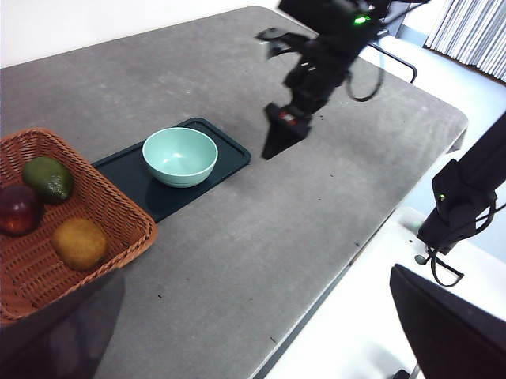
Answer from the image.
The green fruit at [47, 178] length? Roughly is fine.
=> 7cm
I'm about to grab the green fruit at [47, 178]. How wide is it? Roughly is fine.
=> 5cm
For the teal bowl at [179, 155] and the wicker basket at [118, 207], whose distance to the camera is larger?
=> The teal bowl
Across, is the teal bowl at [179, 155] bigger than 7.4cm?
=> Yes
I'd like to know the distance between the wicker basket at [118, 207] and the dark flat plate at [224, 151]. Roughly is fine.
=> 25cm
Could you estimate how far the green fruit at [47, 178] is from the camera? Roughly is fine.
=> 50cm
